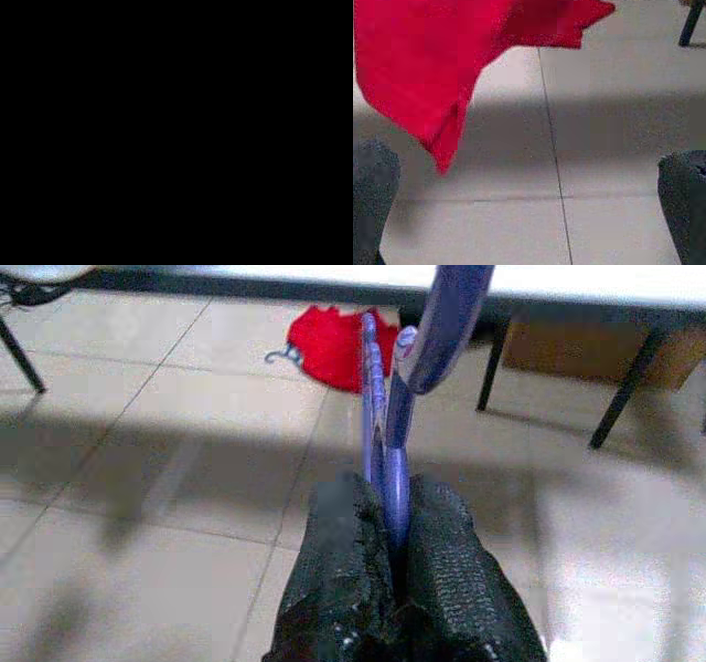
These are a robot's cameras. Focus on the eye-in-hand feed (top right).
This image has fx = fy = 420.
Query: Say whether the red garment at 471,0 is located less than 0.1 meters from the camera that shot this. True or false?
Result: False
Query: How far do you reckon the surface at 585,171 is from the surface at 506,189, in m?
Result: 0.190 meters
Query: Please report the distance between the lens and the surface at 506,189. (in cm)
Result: 95.0 centimeters
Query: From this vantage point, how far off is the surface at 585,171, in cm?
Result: 99.2 centimeters
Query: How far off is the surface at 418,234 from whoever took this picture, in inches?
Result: 34.2 inches
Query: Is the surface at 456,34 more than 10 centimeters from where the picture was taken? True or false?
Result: True
